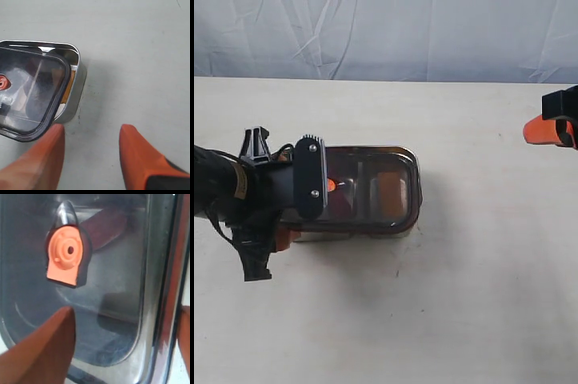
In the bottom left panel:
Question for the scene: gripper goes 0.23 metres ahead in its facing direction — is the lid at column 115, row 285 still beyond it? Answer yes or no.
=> No.
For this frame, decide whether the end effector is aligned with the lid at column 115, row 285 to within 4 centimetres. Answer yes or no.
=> Yes.
